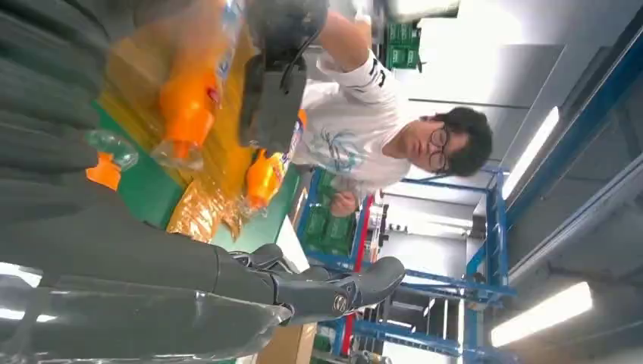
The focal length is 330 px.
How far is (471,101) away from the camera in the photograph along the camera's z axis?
3.91m

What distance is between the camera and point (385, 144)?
100.6 cm

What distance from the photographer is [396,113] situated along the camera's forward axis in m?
0.96

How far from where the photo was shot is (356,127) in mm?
1000

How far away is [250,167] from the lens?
736 millimetres

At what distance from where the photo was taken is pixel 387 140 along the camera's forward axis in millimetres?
998

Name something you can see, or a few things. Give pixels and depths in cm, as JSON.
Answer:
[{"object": "white shirt", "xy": [356, 129], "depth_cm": 100.2}]
